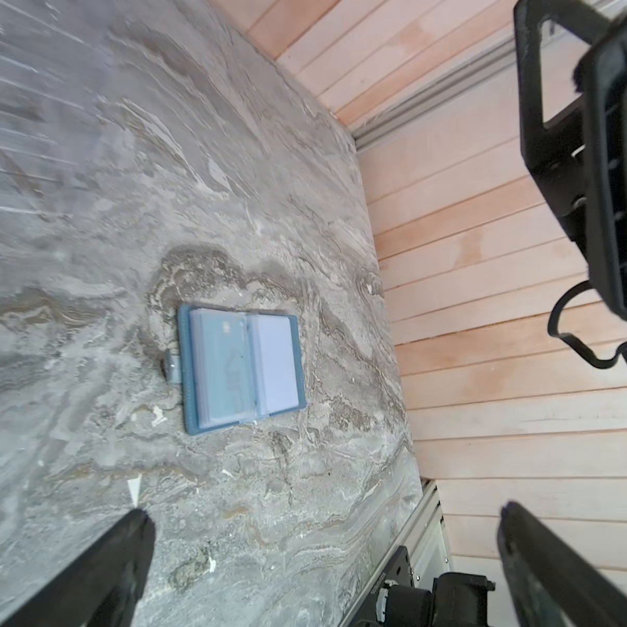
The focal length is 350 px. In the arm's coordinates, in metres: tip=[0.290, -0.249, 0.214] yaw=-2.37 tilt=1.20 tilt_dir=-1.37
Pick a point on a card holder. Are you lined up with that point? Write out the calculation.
Card holder: at (242, 369)
Where the gripper would land if lowered straight down: (27, 515)
Error right in the picture: about 0.135 m
Error up in the picture: about 0.113 m
Picture right, in the arm's axes = (cos(yaw), sin(yaw)) = (cos(-2.37), sin(-2.37)) = (-0.717, -0.697)
Picture up, in the arm's axes = (-sin(yaw), cos(yaw)) = (0.697, -0.717)
Move = error right * picture right + error up * picture up = 0.135 * (-0.717, -0.697) + 0.113 * (0.697, -0.717) = (-0.018, -0.175) m
Goal = tip + move = (0.290, -0.249) + (-0.018, -0.175) = (0.272, -0.424) m
Length of the move = sqrt((-0.018)^2 + (-0.175)^2) = 0.176 m
Lined up (within 0.02 m)? 0.176 >= 0.02, so no
